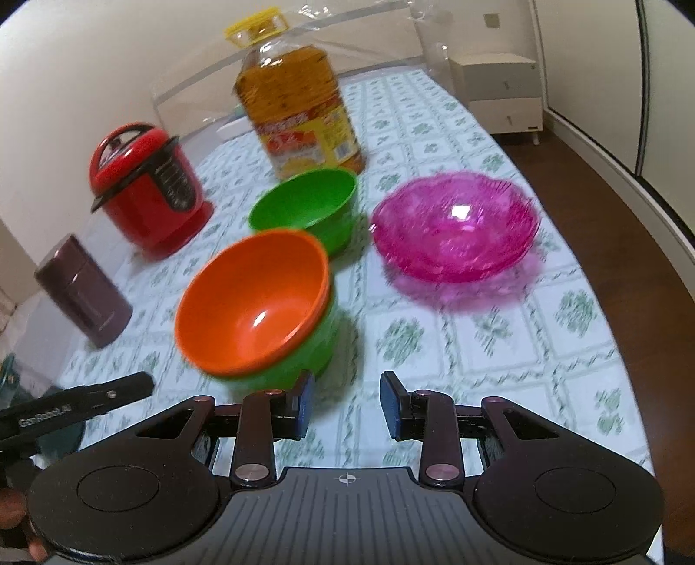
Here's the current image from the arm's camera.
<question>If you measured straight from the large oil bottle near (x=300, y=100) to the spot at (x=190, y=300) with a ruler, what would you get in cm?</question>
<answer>36.0cm.</answer>
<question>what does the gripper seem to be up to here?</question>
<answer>it looks like it's handling or sorting the colorful bowls on the table, though it isn't holding anything yet.</answer>
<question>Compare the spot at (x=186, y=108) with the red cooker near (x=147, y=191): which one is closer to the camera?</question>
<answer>The red cooker near (x=147, y=191).</answer>
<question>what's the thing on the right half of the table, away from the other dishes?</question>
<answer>it's a see-through pink plastic bowl or basket.</answer>
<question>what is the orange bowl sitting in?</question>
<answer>the orange bowl is sitting in a green container.</answer>
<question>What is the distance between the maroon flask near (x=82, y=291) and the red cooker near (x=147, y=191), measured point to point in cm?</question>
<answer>22.2cm.</answer>
